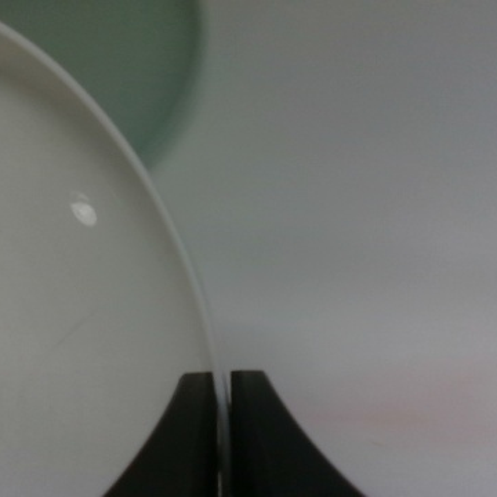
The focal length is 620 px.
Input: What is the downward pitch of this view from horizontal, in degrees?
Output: ~68 deg.
